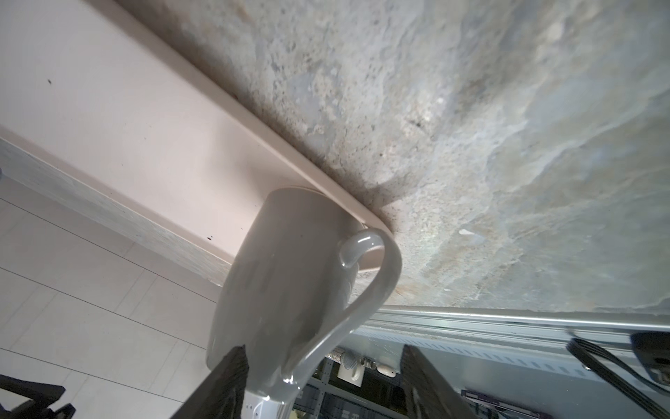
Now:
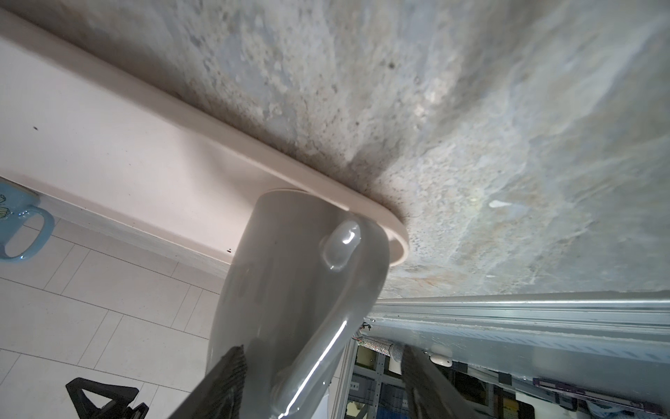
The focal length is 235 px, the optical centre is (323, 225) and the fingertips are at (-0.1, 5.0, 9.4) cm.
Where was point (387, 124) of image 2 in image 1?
[403, 160]
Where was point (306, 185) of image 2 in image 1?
[328, 190]
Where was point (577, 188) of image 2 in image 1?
[517, 229]
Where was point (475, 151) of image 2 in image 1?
[458, 192]
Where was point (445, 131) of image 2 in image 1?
[442, 174]
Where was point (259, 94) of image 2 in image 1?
[311, 116]
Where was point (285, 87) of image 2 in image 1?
[335, 117]
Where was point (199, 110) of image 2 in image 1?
[251, 112]
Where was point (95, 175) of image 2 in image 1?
[92, 139]
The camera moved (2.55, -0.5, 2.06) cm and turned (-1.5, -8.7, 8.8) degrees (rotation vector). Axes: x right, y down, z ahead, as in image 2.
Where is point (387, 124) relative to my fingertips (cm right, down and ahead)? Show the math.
In image 1: (403, 160)
Lens distortion: small
Without the rotation = (403, 160) rotated by (1.5, 8.7, -8.8) degrees = (434, 134)
Parallax in x = 434 - 387 = 47 px
Pixels from centre = 434 - 323 = 111 px
Depth = (focal length * move right - pixels from centre * move ahead) / parallax = (235 * 2.55 - 111 * 2.06) / 47 = (599.25 - 228.66) / 47 = 370.59 / 47 = 7.9 cm
Right of the camera ≈ 2.2 cm
Down from the camera ≈ -3.2 cm
Offset = (right, down, depth) - fingertips = (2.2, -3.2, 7.9) - (-0.1, 5.0, 9.4) = (2.3, -8.2, -1.5) cm
Between the fingers? no
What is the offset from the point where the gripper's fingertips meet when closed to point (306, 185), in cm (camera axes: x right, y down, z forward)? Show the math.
In image 1: (328, 190)
Lens distortion: small
Without the rotation = (328, 190) rotated by (1.5, 8.7, -8.8) degrees = (358, 180)
Parallax in x = 358 - 306 = 52 px
Pixels from centre = 358 - 323 = 35 px
Depth = (focal length * move right - pixels from centre * move ahead) / parallax = (235 * 2.55 - 35 * 2.06) / 52 = (599.25 - 72.1) / 52 = 527.15 / 52 = 10.1 cm
Right of the camera = (x - centre x) * depth / focal length = (306 - 323) * 10.1 / 235 = -0.7 cm
Down from the camera = (y - centre y) * depth / focal length = (185 - 225) * 10.1 / 235 = -1.7 cm
Offset = (right, down, depth) - fingertips = (-0.7, -1.7, 10.1) - (-0.1, 5.0, 9.4) = (-0.6, -6.7, 0.7) cm
Between the fingers? no
